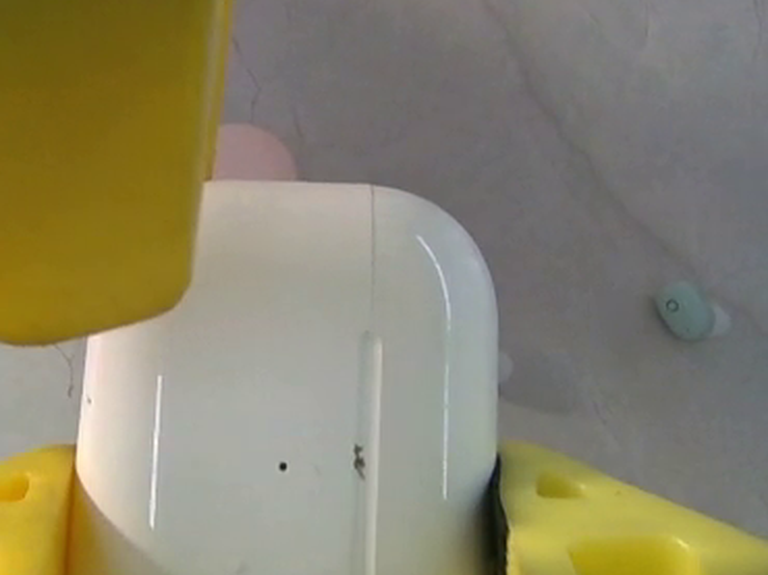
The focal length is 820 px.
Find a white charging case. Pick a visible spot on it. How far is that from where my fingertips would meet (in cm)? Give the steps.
Where the fingertips would meet: pixel (277, 497), depth ≈ 9.3 cm
White charging case: pixel (285, 455), depth ≈ 7.7 cm
Ahead = object depth − fingertip depth = 7.7 − 9.3 = -1.6 cm
Right of the fingertips ≈ 0.1 cm
Down from the fingertips ≈ -1.0 cm
Total distance = √(ahead² + right² + down²) = √((-1.6)² + 0.1² + (-1.0)²) = 1.9 cm
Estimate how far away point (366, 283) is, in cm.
8.3
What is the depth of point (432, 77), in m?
0.34
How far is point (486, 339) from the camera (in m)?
0.08
